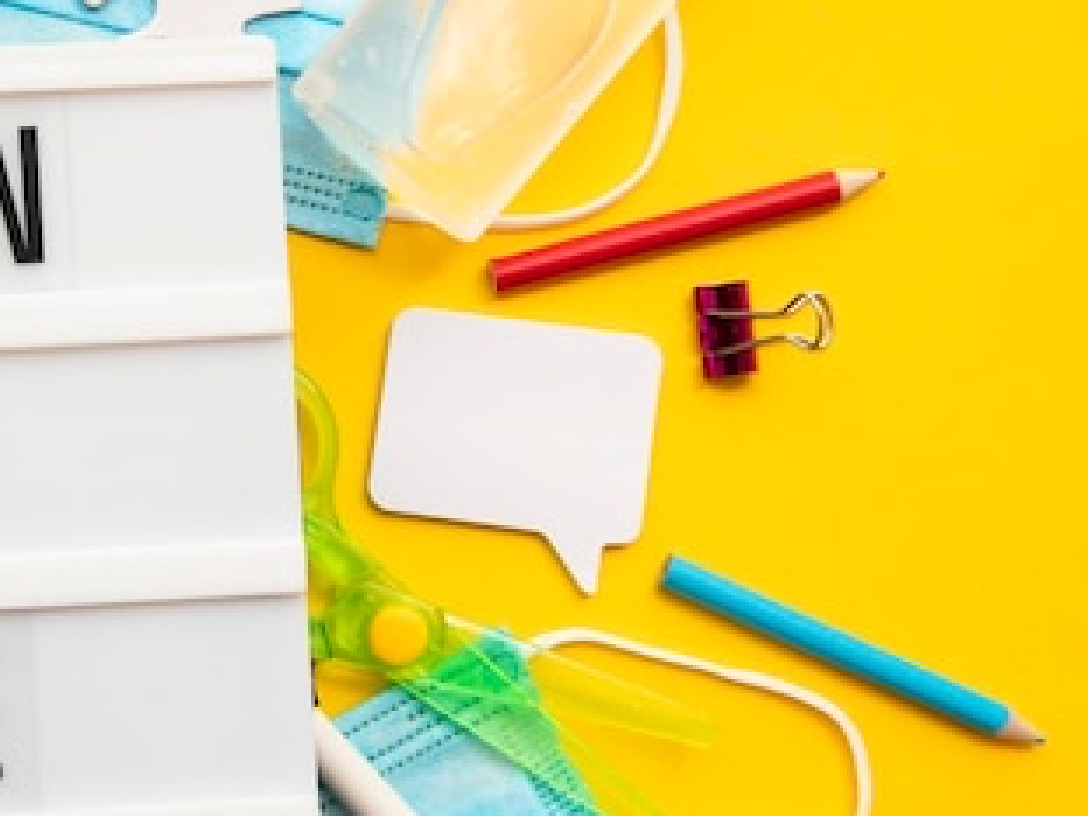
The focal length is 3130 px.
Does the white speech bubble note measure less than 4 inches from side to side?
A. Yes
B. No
A. Yes
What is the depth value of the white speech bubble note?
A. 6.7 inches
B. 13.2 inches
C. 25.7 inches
C. 25.7 inches
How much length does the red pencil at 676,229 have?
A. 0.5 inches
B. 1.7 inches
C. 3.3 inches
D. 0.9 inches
C. 3.3 inches
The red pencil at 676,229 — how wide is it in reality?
0.3 inches
